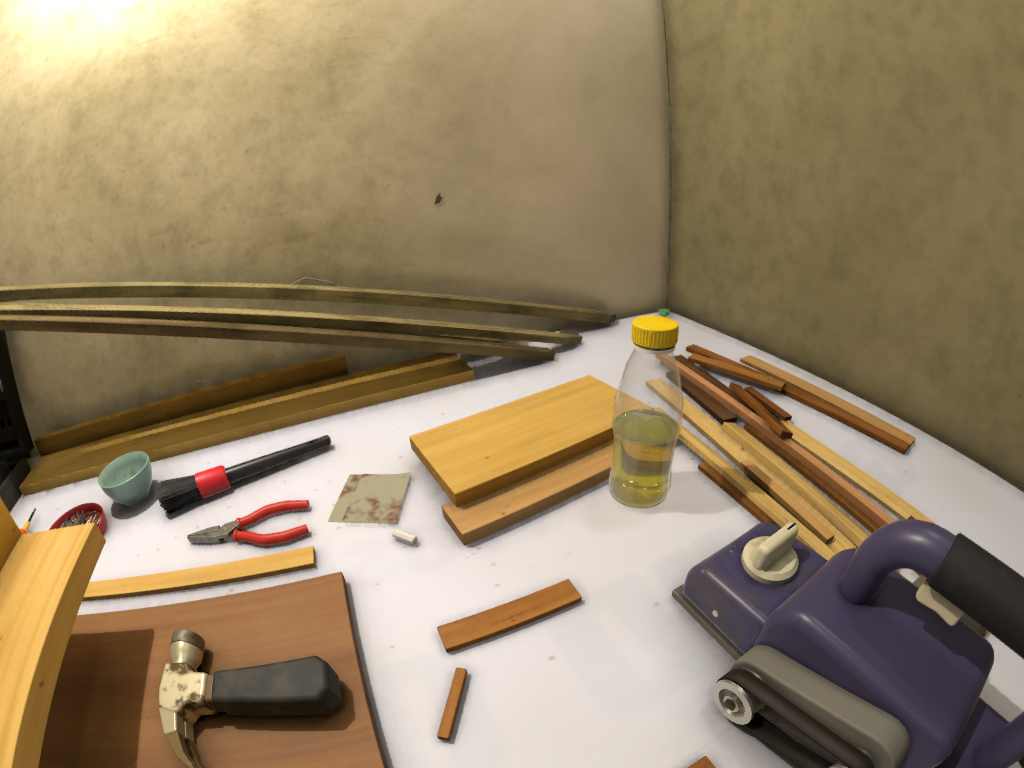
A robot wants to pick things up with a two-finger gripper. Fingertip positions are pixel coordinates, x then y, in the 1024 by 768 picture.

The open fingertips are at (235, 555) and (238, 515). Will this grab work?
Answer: Yes

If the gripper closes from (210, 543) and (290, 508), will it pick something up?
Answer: No

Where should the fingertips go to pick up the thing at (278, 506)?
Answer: [[225, 557], [273, 497]]

